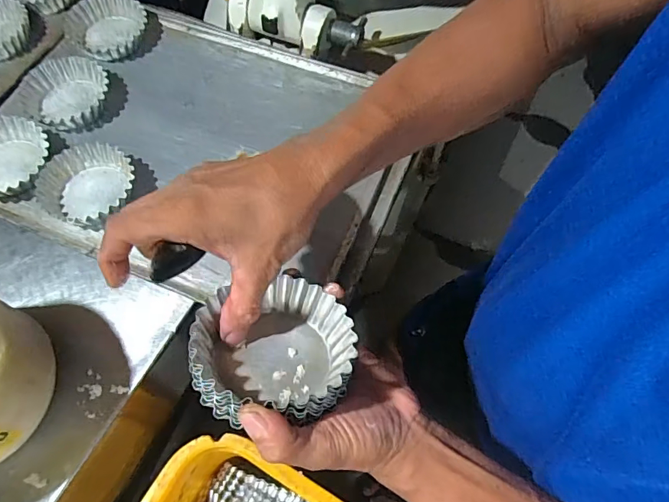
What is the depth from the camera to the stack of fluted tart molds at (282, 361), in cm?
29.3
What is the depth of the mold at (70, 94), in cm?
53.0
